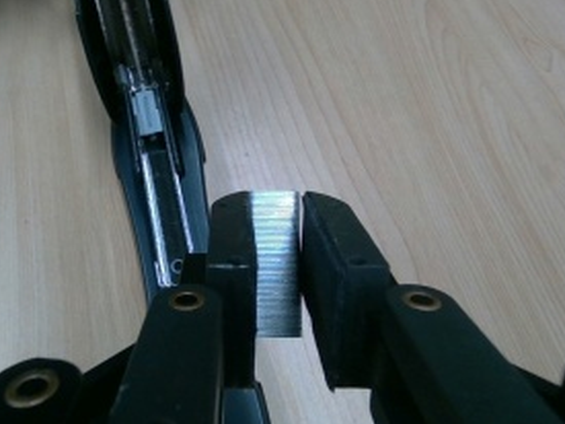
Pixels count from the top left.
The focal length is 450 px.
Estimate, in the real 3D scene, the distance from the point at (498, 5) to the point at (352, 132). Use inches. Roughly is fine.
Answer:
7
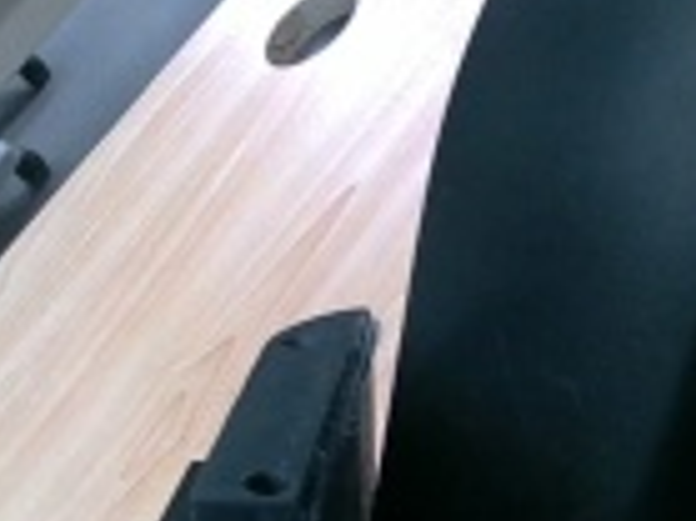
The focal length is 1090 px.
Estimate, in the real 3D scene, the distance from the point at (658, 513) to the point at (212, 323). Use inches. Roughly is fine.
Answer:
13
